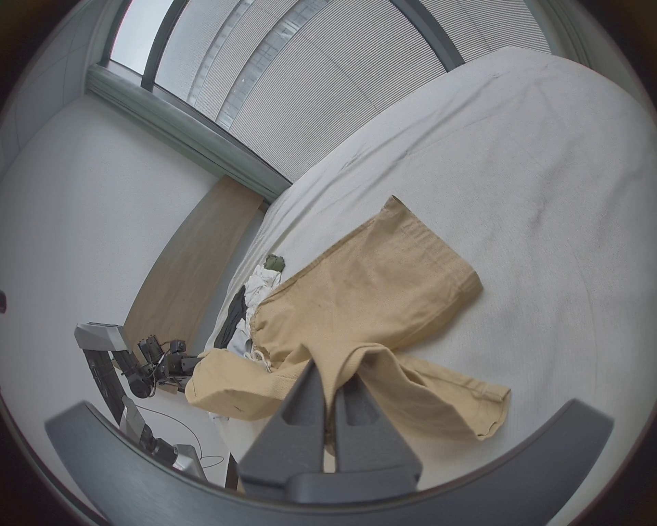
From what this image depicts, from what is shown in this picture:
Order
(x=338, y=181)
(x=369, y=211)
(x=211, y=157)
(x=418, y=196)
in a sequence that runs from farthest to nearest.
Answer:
(x=211, y=157) > (x=338, y=181) > (x=369, y=211) > (x=418, y=196)

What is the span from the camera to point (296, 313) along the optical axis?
1.243 ft

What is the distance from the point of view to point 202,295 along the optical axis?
906 mm

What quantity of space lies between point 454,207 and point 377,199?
0.589 ft

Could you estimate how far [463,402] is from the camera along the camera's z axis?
112mm

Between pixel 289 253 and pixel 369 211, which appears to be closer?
pixel 369 211

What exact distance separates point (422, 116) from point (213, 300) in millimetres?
1306

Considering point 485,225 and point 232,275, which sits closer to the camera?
point 485,225

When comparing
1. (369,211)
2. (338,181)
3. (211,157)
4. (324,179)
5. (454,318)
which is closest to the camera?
(454,318)

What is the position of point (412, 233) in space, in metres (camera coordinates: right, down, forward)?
(0.131, -0.048, 0.257)

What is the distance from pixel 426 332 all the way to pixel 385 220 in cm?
19.9

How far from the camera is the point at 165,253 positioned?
32.56 inches

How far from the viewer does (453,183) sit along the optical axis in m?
0.240

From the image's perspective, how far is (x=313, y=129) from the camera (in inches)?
38.94

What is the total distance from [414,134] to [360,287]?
17.59 inches

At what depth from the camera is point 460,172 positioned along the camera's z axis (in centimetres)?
23.7

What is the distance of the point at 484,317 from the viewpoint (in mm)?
138

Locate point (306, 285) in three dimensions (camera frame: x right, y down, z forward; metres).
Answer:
(-0.050, 0.049, 0.410)

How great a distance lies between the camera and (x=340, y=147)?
34.32 inches

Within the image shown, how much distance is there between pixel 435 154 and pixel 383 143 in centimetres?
26.5

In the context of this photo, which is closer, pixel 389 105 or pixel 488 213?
pixel 488 213

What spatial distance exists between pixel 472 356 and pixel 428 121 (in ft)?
1.857

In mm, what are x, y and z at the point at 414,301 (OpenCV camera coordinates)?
(96, 42, 182)
